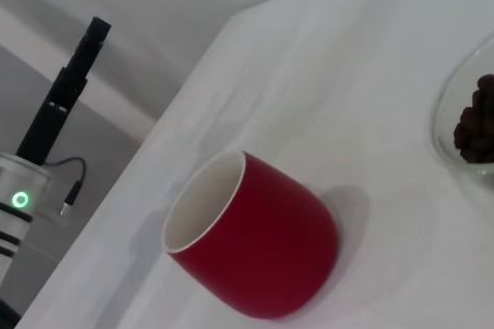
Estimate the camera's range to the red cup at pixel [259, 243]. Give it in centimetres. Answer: 34.3
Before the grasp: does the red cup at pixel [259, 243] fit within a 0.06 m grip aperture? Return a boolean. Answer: false
